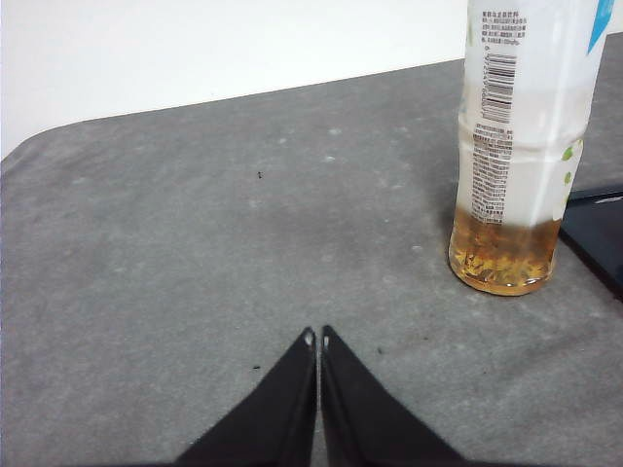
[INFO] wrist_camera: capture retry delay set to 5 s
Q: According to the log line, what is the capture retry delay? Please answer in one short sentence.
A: The capture retry delay is set to 5 s.
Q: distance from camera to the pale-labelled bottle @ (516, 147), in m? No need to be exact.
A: 0.21 metres.
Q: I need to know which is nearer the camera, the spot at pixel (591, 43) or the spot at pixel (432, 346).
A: The spot at pixel (591, 43).
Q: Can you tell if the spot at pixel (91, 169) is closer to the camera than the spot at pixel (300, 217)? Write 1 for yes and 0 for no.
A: 0
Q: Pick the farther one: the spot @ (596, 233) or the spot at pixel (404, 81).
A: The spot at pixel (404, 81).
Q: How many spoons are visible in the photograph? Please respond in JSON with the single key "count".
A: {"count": 0}
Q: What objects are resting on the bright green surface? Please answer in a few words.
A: The surface is grey, not green.
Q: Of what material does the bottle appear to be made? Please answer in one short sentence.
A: The bottle appears to be made of clear plastic.
